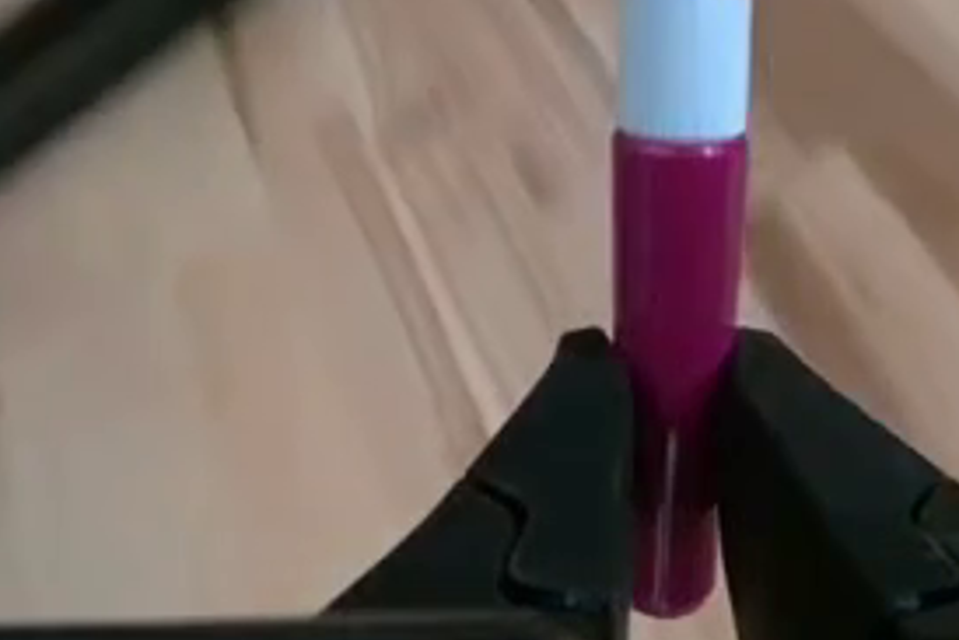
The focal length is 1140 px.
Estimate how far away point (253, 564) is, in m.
0.35
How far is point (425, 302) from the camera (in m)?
0.37
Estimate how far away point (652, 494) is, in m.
0.10
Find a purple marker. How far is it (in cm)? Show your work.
Location: (694, 211)
Edge pixels: (619, 81), (745, 86)
Size in the image = √((745 − 619)² + (86 − 81)²) = 126 px
Real size ≈ 1.0 cm
Depth = focal length × real size / size in the image = 1140 × 1.0 / 126 = 9.0 cm
